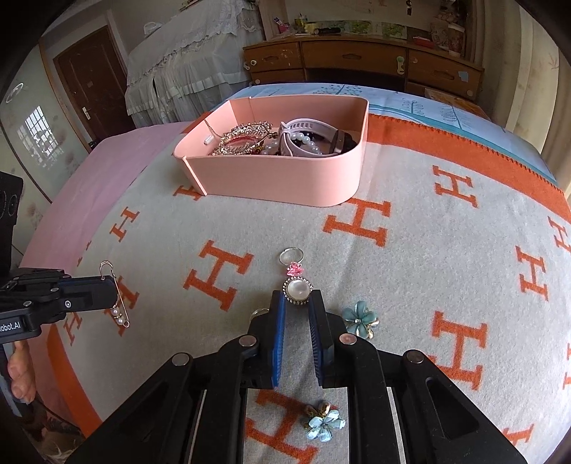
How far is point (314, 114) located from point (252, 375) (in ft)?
0.836

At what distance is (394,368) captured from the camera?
6.8cm

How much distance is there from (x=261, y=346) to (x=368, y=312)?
0.059 meters

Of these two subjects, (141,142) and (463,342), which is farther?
(141,142)

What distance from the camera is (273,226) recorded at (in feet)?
0.551

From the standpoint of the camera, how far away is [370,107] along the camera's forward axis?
26.7cm

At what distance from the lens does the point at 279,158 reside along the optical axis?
139mm

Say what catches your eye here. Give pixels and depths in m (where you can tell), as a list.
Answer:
- silver ring (291, 255)
- pink tray (271, 178): 0.159 m
- patterned blanket (410, 278): 0.128 m
- blue flower earring (360, 318): 0.109 m
- pearl-faced ring (297, 291)

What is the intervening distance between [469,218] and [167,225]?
28.0 cm

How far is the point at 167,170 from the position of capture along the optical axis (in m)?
0.254

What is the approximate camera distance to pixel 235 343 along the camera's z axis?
0.077 m

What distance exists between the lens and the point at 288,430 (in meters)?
0.091

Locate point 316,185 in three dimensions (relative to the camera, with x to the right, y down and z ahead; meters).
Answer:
(0.015, -0.043, 0.151)

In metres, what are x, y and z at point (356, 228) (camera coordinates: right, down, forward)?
(0.044, -0.013, 0.155)

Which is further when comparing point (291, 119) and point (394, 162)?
point (291, 119)

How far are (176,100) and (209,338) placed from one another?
168.1 centimetres

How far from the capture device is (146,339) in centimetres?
13.1

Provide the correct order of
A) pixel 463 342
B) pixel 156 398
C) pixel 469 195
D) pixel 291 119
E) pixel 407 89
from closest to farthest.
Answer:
pixel 156 398 < pixel 463 342 < pixel 469 195 < pixel 291 119 < pixel 407 89
